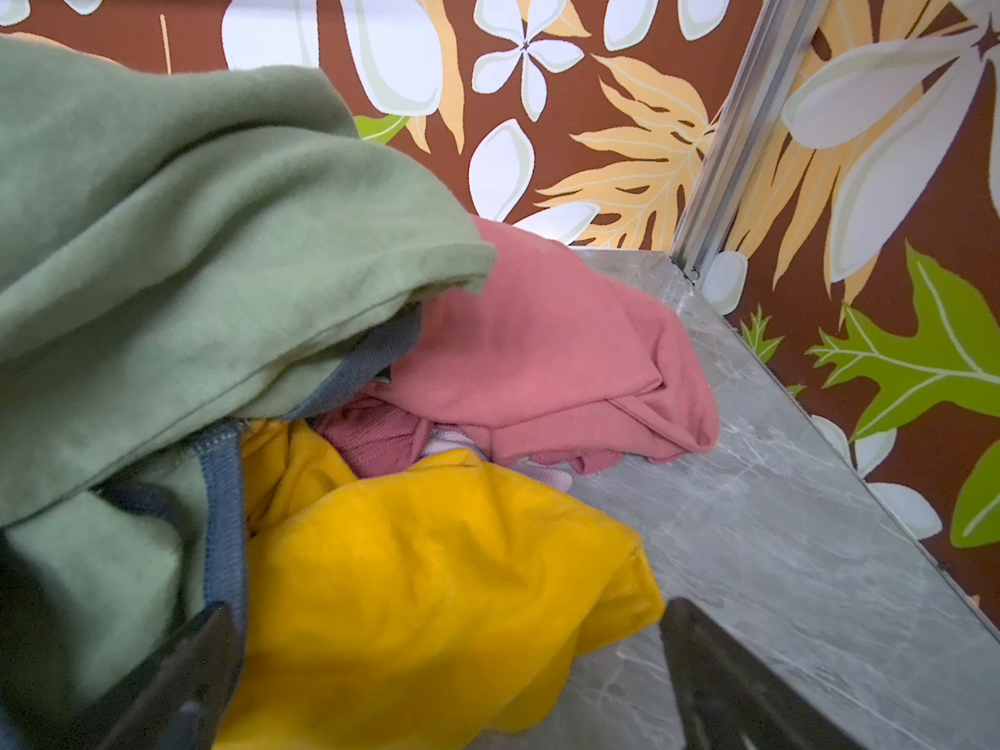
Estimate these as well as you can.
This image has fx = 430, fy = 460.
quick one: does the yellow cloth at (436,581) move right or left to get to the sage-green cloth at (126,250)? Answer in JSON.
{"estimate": "left"}
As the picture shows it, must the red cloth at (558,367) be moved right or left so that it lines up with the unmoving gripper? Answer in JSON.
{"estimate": "left"}
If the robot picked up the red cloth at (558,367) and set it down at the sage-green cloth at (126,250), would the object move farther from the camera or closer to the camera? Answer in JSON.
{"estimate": "closer"}
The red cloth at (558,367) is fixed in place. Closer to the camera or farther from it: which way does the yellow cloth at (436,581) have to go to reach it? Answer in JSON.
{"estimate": "farther"}
